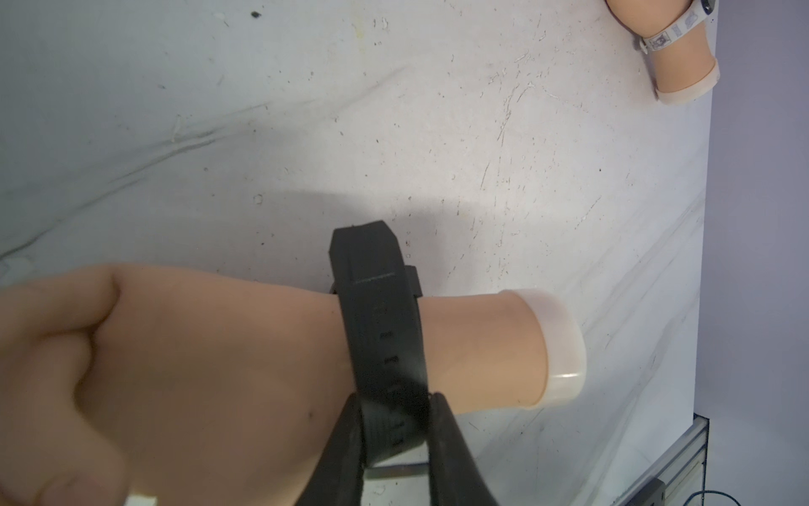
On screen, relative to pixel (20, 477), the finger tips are higher.
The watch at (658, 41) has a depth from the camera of 279 millimetres.
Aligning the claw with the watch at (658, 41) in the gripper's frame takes 257 millimetres to the right and 133 millimetres up.
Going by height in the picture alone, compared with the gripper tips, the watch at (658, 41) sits higher.
